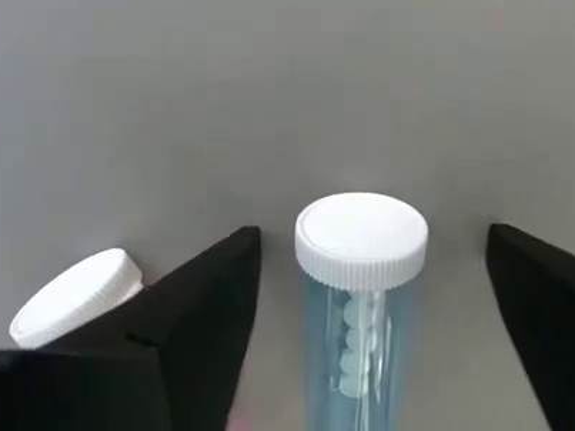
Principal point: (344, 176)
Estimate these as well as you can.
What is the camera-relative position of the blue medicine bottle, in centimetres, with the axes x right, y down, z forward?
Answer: 0.4, 3.5, 10.1
